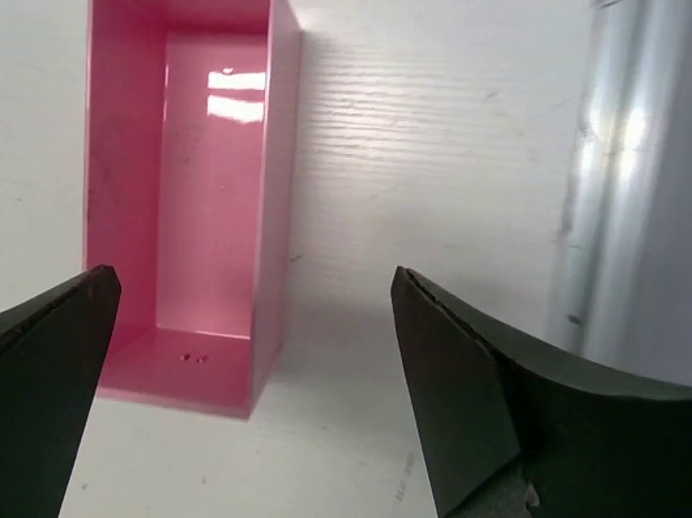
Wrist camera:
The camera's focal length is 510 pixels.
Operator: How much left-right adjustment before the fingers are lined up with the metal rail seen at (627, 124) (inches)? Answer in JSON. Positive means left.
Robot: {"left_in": -6.5}
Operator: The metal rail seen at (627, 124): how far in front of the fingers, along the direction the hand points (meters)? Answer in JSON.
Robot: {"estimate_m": 0.100}
